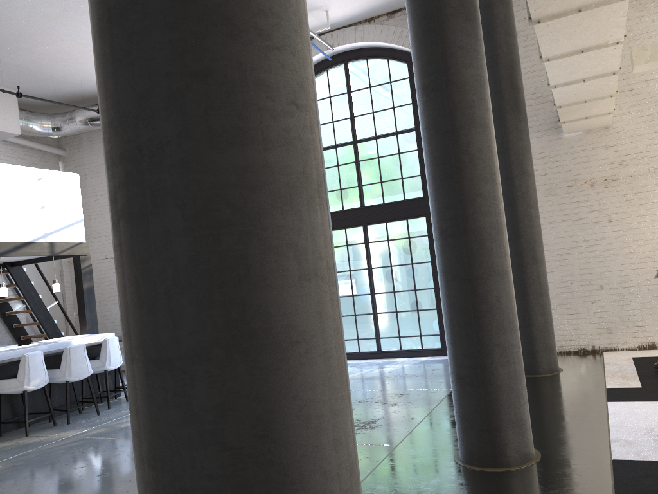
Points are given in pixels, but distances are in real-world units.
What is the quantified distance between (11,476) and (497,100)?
6.42 metres

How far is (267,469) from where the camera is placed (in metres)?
1.15

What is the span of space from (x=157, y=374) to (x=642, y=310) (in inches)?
305

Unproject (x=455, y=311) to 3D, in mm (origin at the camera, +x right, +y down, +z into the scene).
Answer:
(895, 391, 4040)

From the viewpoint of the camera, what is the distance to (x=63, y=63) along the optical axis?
942 cm

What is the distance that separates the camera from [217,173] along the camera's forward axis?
1.16 metres

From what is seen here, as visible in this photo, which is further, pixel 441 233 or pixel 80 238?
pixel 80 238

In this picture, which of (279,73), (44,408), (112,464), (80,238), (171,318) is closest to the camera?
(171,318)

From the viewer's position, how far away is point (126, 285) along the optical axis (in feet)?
4.06

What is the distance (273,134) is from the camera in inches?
47.9

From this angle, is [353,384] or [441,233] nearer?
[441,233]

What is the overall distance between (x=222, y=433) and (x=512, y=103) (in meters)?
6.54

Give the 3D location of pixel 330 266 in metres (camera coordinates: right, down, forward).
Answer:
(0.00, 0.03, 1.33)

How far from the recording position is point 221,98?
3.85ft

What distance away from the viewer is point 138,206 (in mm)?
1197

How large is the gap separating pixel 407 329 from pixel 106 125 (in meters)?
8.25

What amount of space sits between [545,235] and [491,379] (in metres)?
4.63

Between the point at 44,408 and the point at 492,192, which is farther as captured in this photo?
the point at 44,408

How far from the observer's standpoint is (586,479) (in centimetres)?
357

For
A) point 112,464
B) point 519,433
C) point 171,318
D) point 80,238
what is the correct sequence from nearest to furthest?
point 171,318, point 519,433, point 112,464, point 80,238

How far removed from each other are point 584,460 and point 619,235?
460 centimetres

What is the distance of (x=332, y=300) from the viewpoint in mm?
1318

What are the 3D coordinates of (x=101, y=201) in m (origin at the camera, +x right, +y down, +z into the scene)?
(-4.60, -1.11, 11.53)
